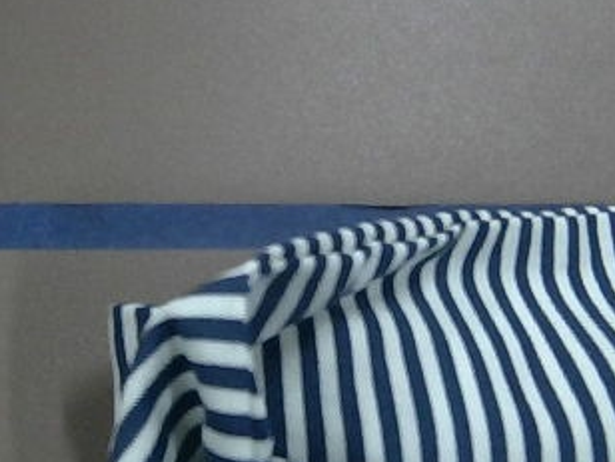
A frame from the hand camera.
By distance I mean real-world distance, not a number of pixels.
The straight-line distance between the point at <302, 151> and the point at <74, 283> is 56 mm.
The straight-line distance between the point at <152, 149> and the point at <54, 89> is 25 mm.
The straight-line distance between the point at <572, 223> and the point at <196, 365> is 92 mm.
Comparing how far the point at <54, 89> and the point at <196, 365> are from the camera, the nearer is the point at <196, 365>.
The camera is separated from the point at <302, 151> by 199 mm.
